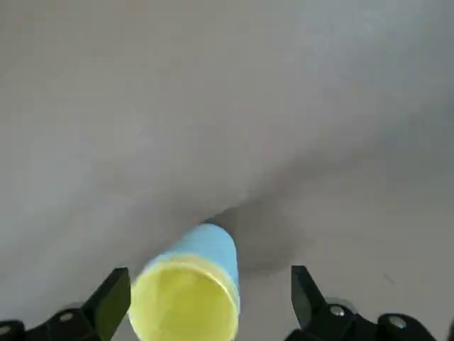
* **the yellow IKEA cup depth along approach from fingertips:** 2.4 cm
* **TCP correction for the yellow IKEA cup:** 2.0 cm left, then 3.3 cm down
